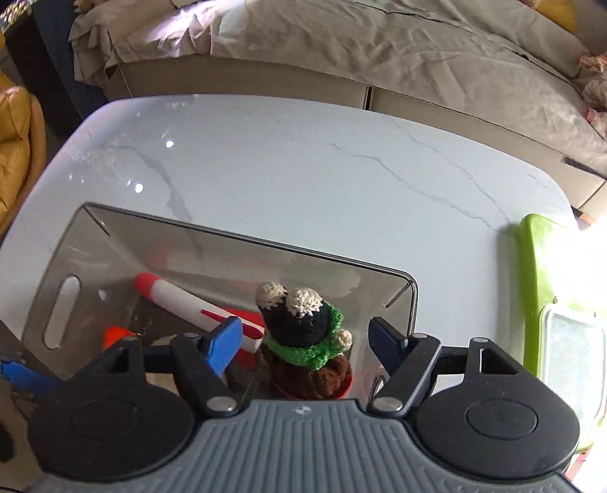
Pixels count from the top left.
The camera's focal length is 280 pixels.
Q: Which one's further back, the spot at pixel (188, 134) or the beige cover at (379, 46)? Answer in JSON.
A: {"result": "beige cover at (379, 46)"}
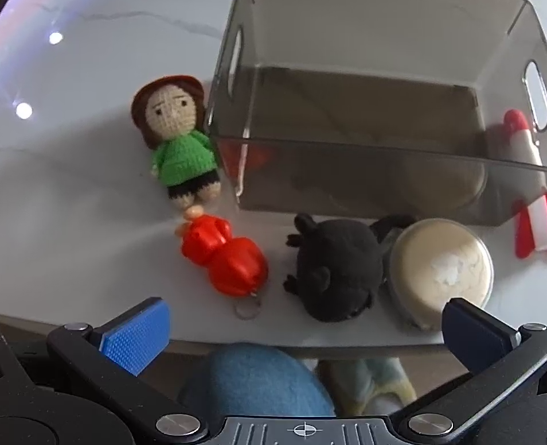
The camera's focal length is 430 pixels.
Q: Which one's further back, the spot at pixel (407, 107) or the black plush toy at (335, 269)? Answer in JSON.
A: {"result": "spot at pixel (407, 107)"}
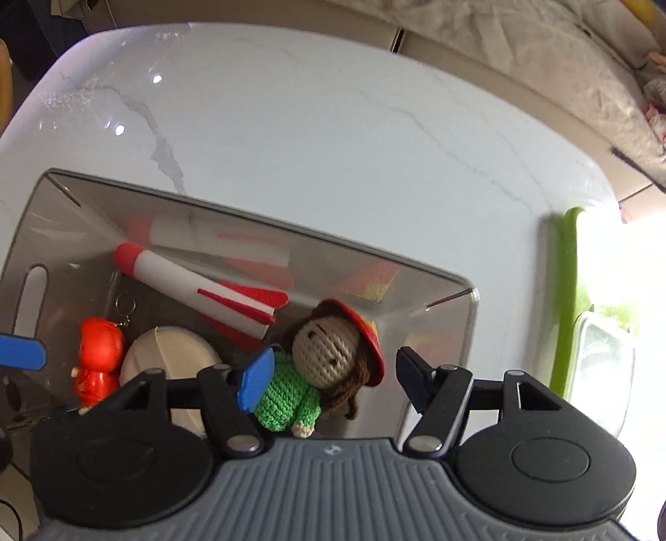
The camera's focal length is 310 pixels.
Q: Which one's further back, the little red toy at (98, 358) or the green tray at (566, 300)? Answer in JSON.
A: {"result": "green tray"}
